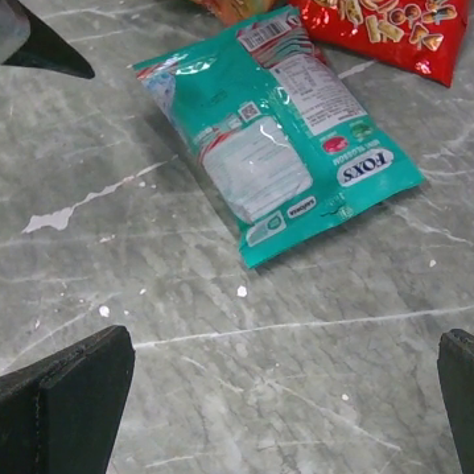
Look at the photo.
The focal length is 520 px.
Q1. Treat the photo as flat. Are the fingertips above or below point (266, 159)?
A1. The fingertips appear below point (266, 159) in the photo.

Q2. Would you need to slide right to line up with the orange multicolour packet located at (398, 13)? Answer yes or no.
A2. yes

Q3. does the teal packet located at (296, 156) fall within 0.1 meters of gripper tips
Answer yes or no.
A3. no

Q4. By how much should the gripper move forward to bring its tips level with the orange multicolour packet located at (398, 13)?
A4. About 0.314 meters along the axis.

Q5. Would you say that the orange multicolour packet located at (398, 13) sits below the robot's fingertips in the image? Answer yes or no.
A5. No.

